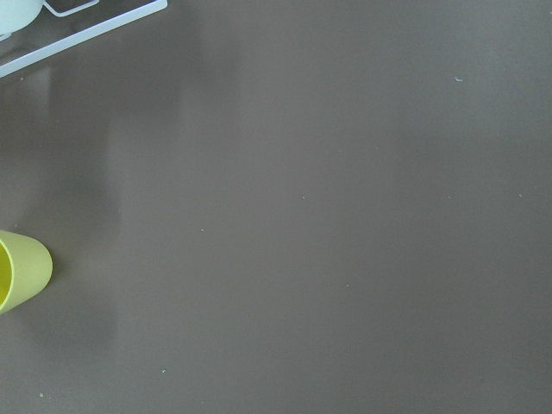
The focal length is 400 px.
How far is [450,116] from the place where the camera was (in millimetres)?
402

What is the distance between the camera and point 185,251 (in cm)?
37.2

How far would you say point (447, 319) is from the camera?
0.387m

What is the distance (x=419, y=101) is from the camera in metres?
0.400

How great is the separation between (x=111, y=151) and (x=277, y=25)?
20.1 centimetres

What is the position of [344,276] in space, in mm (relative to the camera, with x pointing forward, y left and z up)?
(382, -65, -64)

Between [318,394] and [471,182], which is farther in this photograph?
[471,182]

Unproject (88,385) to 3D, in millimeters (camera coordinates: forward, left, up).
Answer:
(357, 168, -157)

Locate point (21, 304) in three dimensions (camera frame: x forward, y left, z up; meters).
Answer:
(0.358, 0.228, -0.086)

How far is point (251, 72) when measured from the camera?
38.9 centimetres

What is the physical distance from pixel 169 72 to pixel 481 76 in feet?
1.023

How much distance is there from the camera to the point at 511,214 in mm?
400

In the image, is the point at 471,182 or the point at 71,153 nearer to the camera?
the point at 71,153

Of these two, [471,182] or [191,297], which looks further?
[471,182]

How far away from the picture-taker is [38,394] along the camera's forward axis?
353 mm

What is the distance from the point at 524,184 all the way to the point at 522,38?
0.153 metres

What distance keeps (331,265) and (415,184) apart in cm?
11.5

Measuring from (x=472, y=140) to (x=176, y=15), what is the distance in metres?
0.316

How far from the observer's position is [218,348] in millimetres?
368

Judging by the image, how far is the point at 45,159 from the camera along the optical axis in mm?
368

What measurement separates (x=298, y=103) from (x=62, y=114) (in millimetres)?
222
